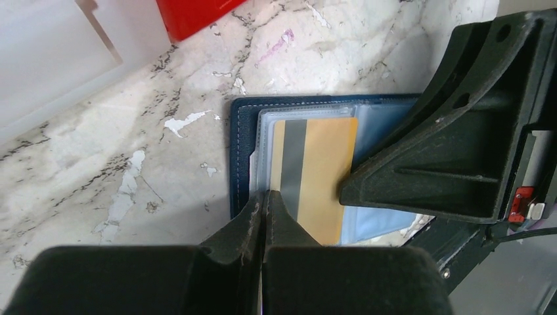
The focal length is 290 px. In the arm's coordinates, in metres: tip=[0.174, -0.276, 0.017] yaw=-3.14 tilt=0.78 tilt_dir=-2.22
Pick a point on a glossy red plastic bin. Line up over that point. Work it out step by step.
Glossy red plastic bin: pixel (188, 14)
Where the gripper would land: (260, 192)
Gap right in the picture: about -0.043 m
Gap up in the picture: about 0.076 m
Picture right, in the arm's axes = (cos(yaw), sin(yaw)) = (cos(-3.14), sin(-3.14)) = (-1.000, -0.002)
Picture up, in the arm's axes = (-sin(yaw), cos(yaw)) = (0.002, -1.000)
Move = gap right * picture right + gap up * picture up = -0.043 * (-1.000, -0.002) + 0.076 * (0.002, -1.000) = (0.043, -0.076) m
New position = tip + move = (0.174, -0.276) + (0.043, -0.076) = (0.217, -0.352) m
Distance to move = sqrt(0.043^2 + (-0.076)^2) = 0.087 m
Lined up to begin with (within 0.02 m)? 0.087 >= 0.02, so no
